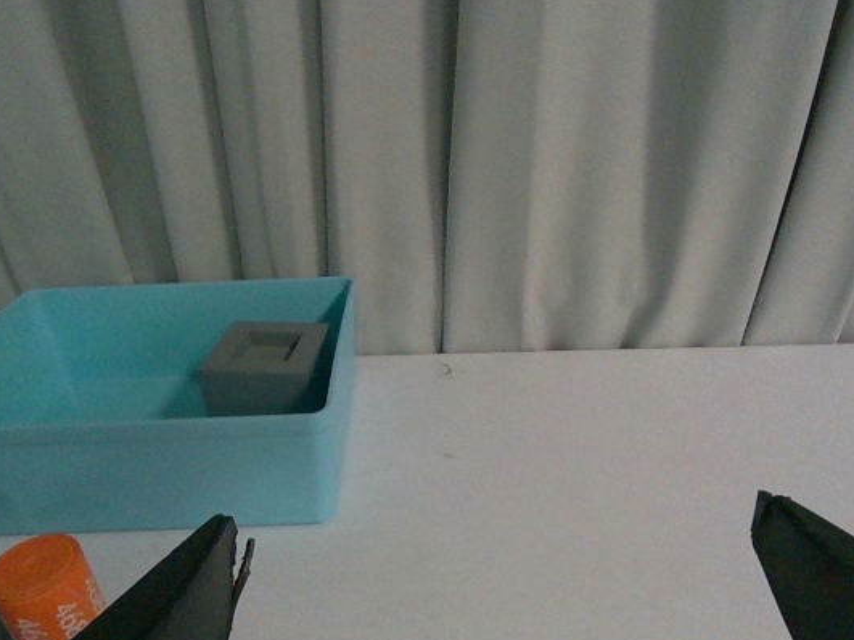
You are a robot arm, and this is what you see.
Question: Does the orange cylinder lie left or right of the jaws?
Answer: left

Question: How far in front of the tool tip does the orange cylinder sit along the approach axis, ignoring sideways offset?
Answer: 6.1 in

